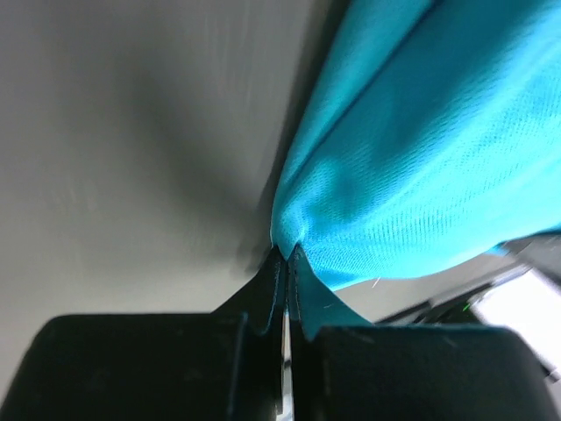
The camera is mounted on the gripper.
The depth of the surface at [383, 61] is 3.8 inches.
The actual distance between the surface at [378, 65] and the surface at [421, 140] is close to 1.0 inches.
Along the camera's viewing axis, the surface at [507, 223] is 7.1 inches out.
The estimated depth of the surface at [424, 153] from the camera is 4.2 inches.
The 3D distance between the surface at [383, 61] and the surface at [507, 223] comes to 5.3 inches.
The direct distance between the surface at [424, 153] and the surface at [142, 174] works out to 3.3 inches.
The surface at [421, 140] appears at a camera distance of 4.1 inches.
From where the picture was taken, the surface at [142, 174] is about 3.5 inches away.
